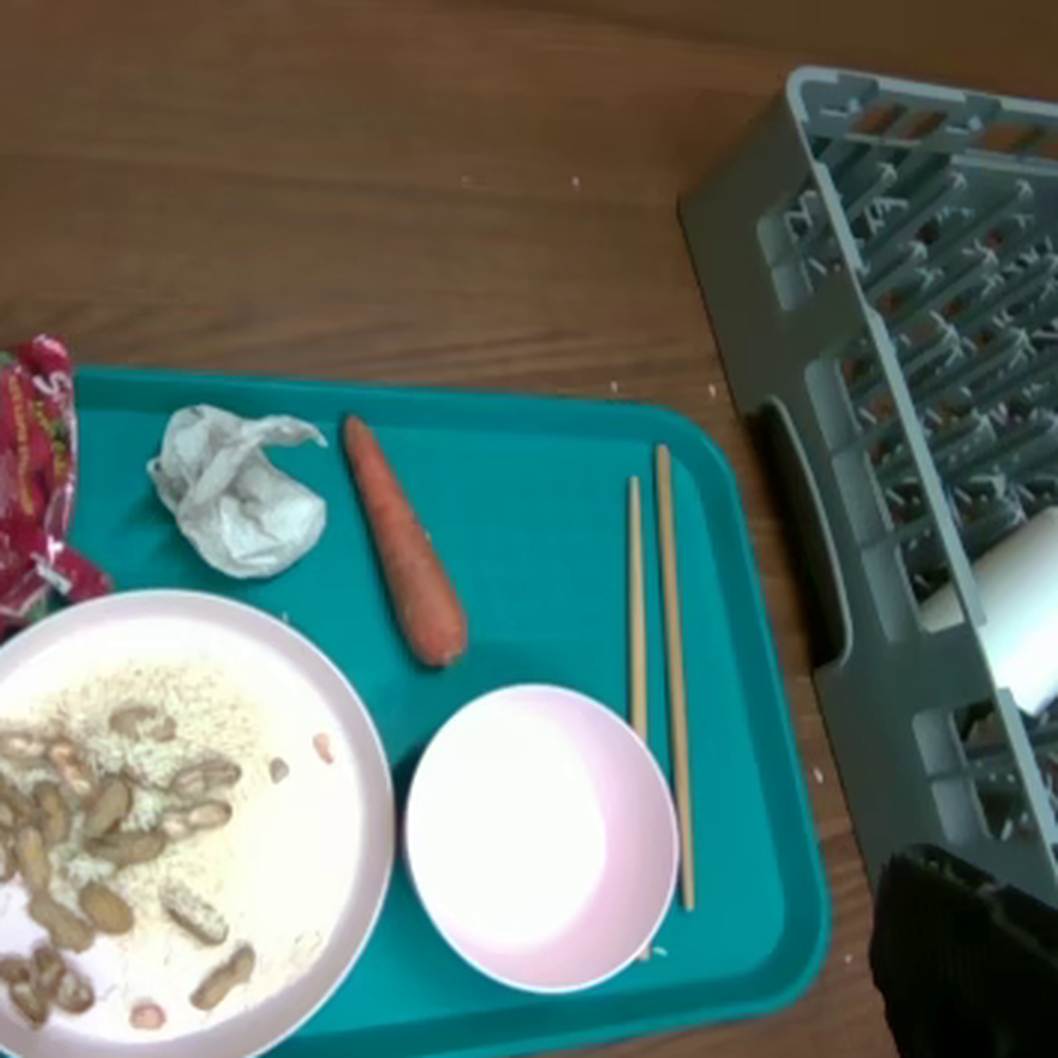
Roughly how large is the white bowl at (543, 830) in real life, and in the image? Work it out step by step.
True size ~ 12.0 cm
Edges: (542, 686), (542, 990)
Size in pixels = 990 - 686 = 304 px
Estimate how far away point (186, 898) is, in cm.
38.1
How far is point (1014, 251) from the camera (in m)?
0.667
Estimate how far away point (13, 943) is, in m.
0.361
